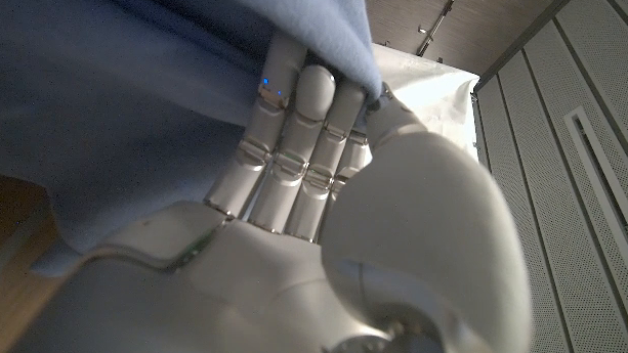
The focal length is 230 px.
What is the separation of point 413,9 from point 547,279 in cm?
167.5

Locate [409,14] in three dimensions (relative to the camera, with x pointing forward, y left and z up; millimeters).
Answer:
(1648, -676, 1060)

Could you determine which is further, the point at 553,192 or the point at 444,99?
the point at 553,192

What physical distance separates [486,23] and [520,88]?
47.6 centimetres

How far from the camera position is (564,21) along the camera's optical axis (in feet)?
4.532

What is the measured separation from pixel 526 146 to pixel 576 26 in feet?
2.166

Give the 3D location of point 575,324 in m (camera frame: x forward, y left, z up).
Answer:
(0.934, -1.085, -0.571)

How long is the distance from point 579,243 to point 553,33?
3.943 feet

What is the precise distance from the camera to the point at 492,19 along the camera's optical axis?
61.53 inches

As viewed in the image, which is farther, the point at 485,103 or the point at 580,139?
the point at 485,103

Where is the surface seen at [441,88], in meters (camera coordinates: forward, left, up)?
(0.858, -0.473, 0.302)

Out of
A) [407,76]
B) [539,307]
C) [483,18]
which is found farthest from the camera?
[483,18]

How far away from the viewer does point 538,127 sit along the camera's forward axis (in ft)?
4.377

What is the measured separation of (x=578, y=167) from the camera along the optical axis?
1.093 m

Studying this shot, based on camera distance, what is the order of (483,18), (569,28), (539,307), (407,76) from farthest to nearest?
(483,18), (569,28), (539,307), (407,76)

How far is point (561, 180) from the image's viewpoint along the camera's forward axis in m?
1.139

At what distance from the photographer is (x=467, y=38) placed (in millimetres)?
1670

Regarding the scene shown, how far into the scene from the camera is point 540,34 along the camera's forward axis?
150.9 centimetres

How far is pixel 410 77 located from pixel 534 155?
1.050 meters

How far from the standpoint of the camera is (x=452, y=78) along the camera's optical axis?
88.9 cm

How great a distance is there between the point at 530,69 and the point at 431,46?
2.069 feet

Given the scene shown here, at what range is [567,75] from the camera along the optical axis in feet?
4.185
